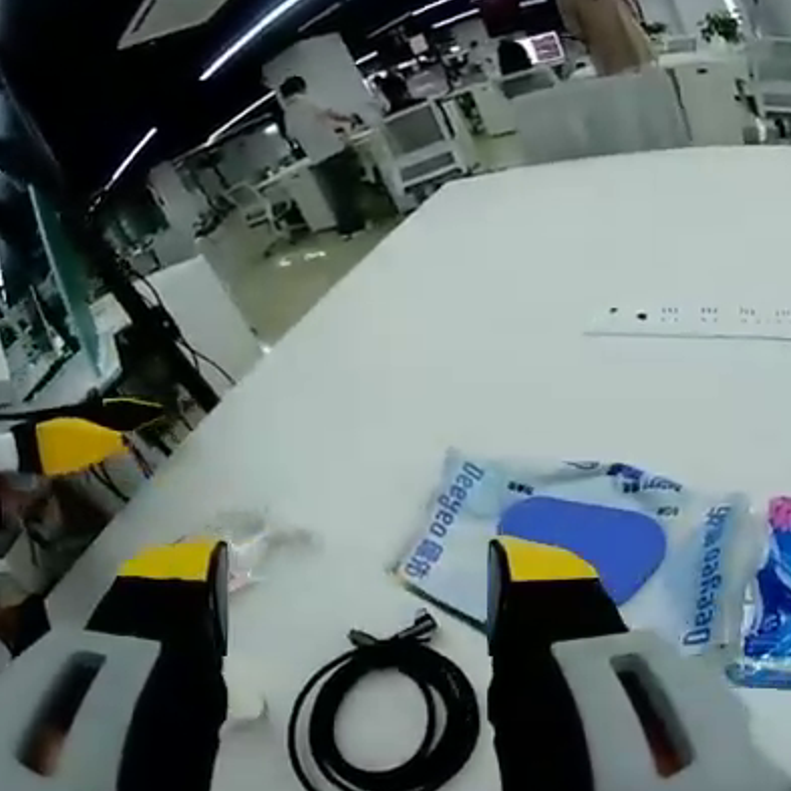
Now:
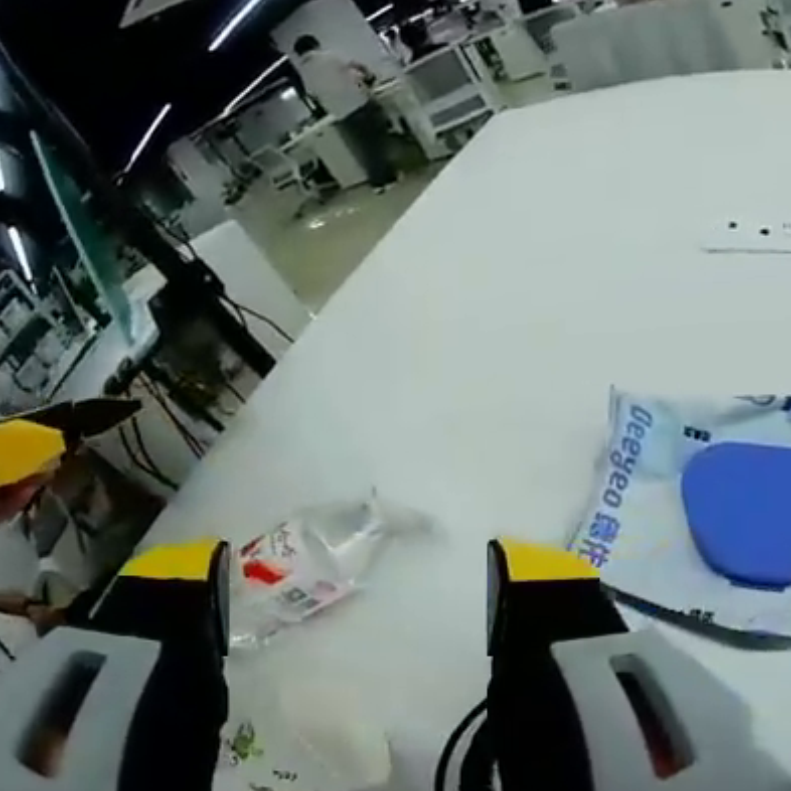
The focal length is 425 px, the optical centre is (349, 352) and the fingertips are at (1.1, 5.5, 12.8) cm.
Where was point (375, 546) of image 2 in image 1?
[265, 550]
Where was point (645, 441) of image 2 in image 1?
[472, 490]
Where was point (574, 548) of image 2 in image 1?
[404, 564]
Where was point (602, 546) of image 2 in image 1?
[427, 564]
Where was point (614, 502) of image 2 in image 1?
[440, 532]
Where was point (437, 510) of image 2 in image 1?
[317, 526]
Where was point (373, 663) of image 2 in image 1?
[259, 636]
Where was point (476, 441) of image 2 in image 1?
[352, 478]
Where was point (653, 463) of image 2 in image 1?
[478, 507]
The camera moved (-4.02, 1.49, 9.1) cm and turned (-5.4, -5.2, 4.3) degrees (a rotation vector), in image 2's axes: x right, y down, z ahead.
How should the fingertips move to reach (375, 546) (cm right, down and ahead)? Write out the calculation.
Match in image 1: (265, 550)
Lens distortion: too large to triangulate
Depth ≈ 23.8 cm
Right of the camera ≈ 1.5 cm
Down from the camera ≈ 11.8 cm
Offset = (right, down, depth) − fingertips = (1.5, 11.8, 23.8) − (1.1, 5.5, 12.8) = (0.4, 6.3, 11.0) cm
Between the fingers? no
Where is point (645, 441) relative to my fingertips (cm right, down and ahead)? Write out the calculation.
Match in image 1: (472, 490)
Lens distortion: too large to triangulate
Depth ≈ 18.0 cm
Right of the camera ≈ 15.5 cm
Down from the camera ≈ 4.7 cm
Offset = (right, down, depth) − fingertips = (15.5, 4.7, 18.0) − (1.1, 5.5, 12.8) = (14.4, -0.8, 5.2) cm
Between the fingers? no
